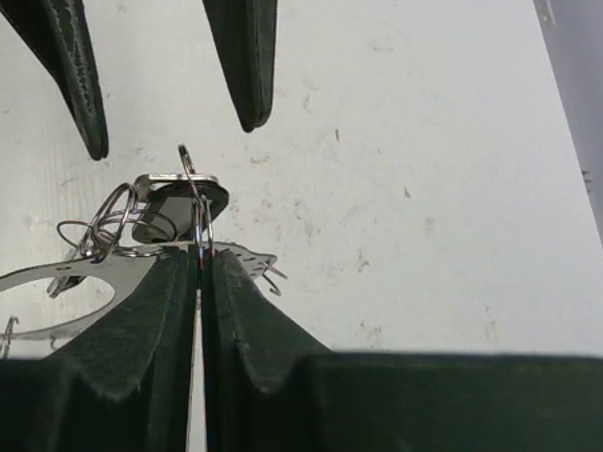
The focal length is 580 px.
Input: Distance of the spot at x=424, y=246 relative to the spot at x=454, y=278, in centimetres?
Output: Approx. 4.4 cm.
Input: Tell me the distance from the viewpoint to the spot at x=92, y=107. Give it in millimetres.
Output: Approx. 138 mm.
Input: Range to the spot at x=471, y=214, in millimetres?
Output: Approx. 637 mm.
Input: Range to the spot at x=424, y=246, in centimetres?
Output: Approx. 59.0 cm.
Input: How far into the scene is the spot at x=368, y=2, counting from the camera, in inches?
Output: Approx. 25.2 in.
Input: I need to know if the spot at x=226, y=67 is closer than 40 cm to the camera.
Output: Yes.
